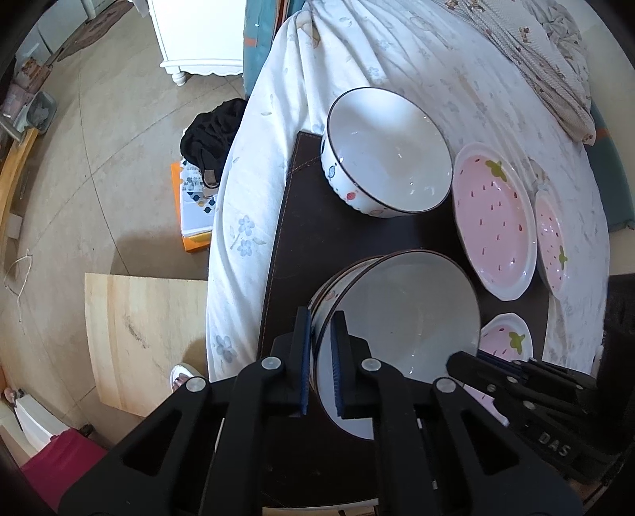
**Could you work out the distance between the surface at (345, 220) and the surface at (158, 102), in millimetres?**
Approximately 866 mm.

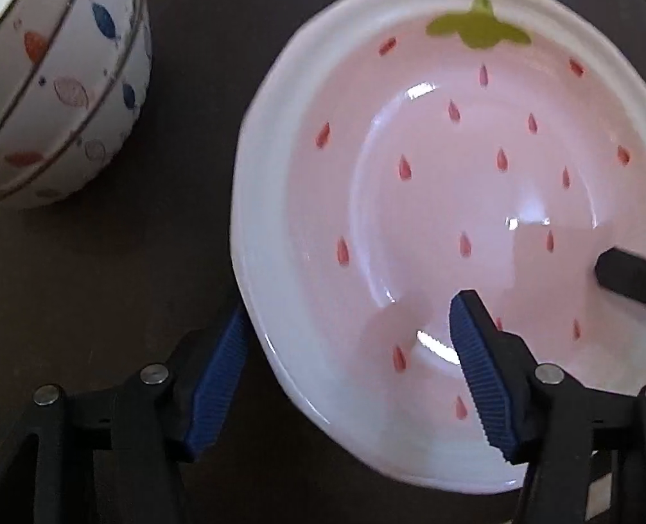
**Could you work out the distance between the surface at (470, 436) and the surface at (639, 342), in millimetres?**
Approximately 86 mm.

